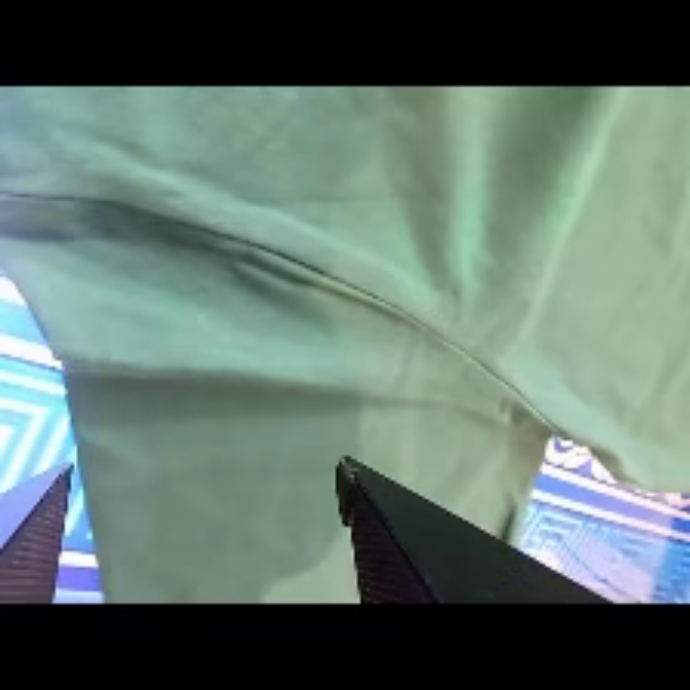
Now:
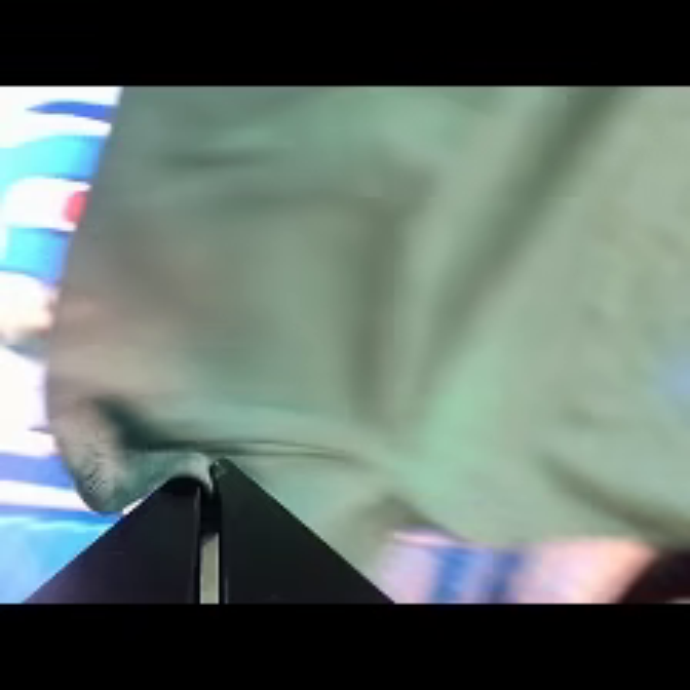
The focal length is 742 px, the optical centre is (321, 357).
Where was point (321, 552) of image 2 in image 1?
on the gripper
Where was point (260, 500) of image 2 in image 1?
on the gripper
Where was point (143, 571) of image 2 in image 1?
on the gripper
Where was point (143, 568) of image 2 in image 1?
on the gripper
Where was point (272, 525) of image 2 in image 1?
on the gripper
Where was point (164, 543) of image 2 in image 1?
on the gripper
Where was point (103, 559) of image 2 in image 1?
on the gripper
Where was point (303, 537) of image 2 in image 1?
on the gripper
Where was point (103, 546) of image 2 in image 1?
on the gripper
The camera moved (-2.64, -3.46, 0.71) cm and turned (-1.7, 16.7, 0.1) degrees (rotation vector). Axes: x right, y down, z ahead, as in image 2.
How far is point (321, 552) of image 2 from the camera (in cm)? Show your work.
Same point in image 1: it moves with the camera, so can't triangulate
Depth by eye ≈ 11.5 cm
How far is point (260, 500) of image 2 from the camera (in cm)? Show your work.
Same point in image 1: it moves with the camera, so can't triangulate
Depth by eye ≈ 13.7 cm
